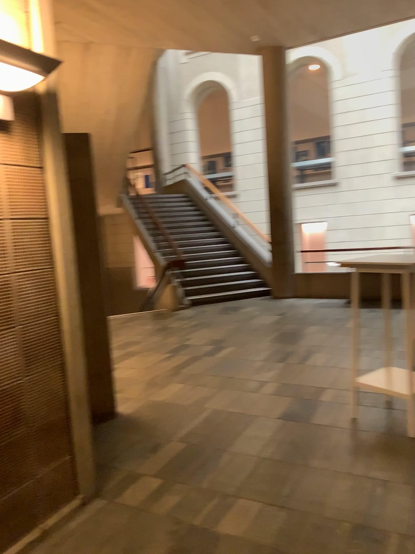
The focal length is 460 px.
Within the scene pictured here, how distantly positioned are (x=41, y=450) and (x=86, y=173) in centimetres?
209

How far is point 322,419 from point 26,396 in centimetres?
214

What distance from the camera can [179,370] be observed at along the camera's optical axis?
4.82 meters

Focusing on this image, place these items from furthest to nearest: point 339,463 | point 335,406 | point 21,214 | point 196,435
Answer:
point 335,406 → point 196,435 → point 339,463 → point 21,214

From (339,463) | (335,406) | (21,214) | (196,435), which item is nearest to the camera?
(21,214)

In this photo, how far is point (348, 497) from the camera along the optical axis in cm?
243

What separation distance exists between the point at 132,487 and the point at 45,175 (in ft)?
5.92

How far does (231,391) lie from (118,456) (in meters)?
1.34

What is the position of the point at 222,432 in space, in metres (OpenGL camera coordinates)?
(0.10, -1.13, -3.30)

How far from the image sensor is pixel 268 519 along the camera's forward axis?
229 cm

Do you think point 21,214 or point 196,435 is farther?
point 196,435

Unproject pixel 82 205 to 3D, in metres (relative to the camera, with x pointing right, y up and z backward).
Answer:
(-0.95, 0.52, -3.45)

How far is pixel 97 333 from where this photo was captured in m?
3.68

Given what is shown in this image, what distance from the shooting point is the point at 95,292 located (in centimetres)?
364

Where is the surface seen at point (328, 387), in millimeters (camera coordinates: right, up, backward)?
(1056, -983, -4035)

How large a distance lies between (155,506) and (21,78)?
220 cm

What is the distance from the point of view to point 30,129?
226 cm

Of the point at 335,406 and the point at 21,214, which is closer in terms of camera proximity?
the point at 21,214

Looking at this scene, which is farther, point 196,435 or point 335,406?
point 335,406

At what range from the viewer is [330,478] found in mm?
2623

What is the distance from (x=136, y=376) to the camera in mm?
4695

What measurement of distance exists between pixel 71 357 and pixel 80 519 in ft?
2.76

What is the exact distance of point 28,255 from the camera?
7.36 feet
